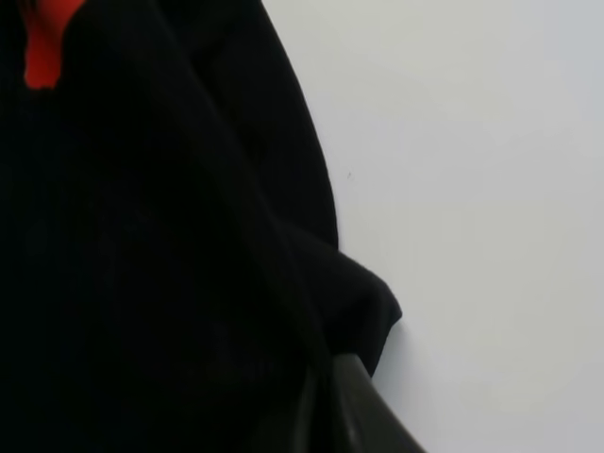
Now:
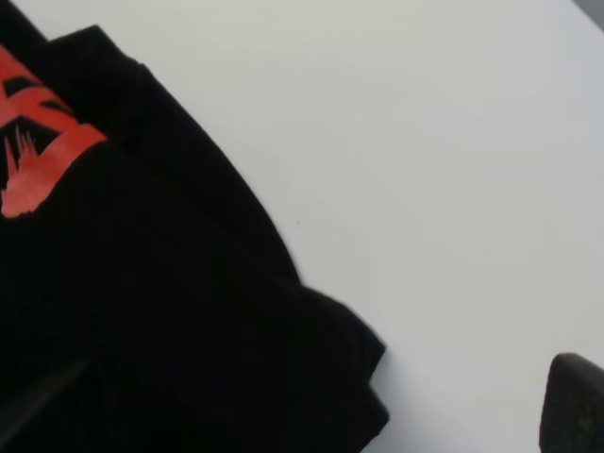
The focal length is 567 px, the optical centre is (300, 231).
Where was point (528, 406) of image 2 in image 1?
[508, 405]
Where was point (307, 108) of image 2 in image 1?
[391, 58]
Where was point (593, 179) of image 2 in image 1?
out of view
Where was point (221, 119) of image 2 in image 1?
[307, 42]
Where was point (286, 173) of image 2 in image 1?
[353, 116]
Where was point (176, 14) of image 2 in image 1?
out of view
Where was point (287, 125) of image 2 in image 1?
[367, 69]
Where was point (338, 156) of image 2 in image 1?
[406, 116]
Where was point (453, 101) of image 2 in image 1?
[526, 98]
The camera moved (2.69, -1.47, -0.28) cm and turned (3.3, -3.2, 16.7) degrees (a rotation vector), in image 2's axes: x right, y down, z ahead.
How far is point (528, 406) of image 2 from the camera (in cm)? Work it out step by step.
In image 1: (508, 405)
Lens distortion: small
Corrected for the turn = (508, 405) rotated by (-3.3, 3.2, -16.7) degrees = (596, 371)
Parallax in x = 596 - 528 = 68 px
Pixels from centre = 596 - 300 = 296 px
Depth = (focal length * move right - pixels from centre * move ahead) / parallax = (567 * 2.69 - 296 * (-0.28)) / 68 = (1525.23 - (-82.88)) / 68 = 1608.11 / 68 = 23.6 cm
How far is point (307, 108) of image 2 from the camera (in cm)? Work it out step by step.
In image 1: (391, 58)
Lens distortion: small
Corrected for the turn = (391, 58) rotated by (-3.3, 3.2, -16.7) degrees = (373, 68)
Parallax in x = 373 - 307 = 66 px
Pixels from centre = 373 - 300 = 73 px
Depth = (focal length * move right - pixels from centre * move ahead) / parallax = (567 * 2.69 - 73 * (-0.28)) / 66 = (1525.23 - (-20.44)) / 66 = 1545.67 / 66 = 23.4 cm
